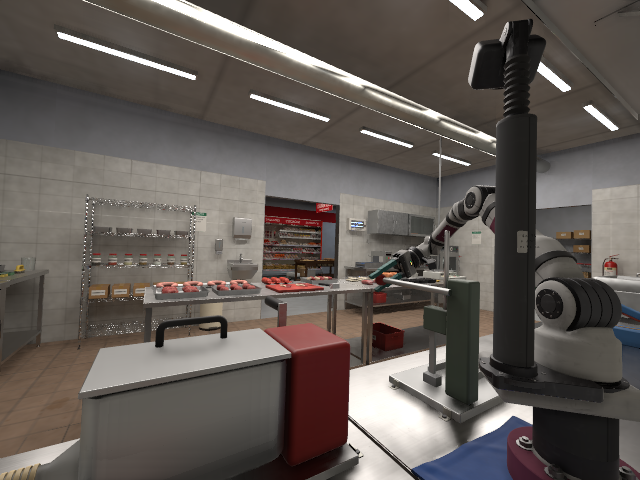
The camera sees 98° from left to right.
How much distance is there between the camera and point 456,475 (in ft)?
1.482

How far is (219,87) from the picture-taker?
135.12 inches

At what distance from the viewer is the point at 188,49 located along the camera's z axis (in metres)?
2.776

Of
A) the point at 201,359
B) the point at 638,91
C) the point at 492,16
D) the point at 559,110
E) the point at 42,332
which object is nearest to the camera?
the point at 201,359

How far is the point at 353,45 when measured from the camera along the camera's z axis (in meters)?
2.648

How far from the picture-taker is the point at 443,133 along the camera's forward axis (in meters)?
3.698

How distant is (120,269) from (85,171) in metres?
1.339

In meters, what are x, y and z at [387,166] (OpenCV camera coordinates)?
(1.556, -1.694, 6.407)

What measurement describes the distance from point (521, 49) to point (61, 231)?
15.325 ft

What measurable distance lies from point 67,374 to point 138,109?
3359mm

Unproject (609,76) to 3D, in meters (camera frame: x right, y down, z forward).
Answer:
(0.885, -0.500, 0.850)

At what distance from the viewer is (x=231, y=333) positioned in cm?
52.3

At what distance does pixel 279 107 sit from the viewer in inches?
152.72

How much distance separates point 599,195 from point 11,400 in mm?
7758

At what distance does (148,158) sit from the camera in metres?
3.961

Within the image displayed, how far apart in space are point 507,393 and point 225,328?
457 mm

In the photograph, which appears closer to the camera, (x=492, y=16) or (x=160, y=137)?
(x=492, y=16)

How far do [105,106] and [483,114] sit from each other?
515.4 centimetres

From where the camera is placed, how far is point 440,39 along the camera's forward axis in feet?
8.327

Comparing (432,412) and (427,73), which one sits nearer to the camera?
(432,412)

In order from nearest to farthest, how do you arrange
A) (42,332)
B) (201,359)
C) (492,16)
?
(201,359)
(492,16)
(42,332)

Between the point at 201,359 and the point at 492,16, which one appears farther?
the point at 492,16

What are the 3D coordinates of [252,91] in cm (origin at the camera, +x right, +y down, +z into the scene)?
(-83.7, -184.2, 344.8)
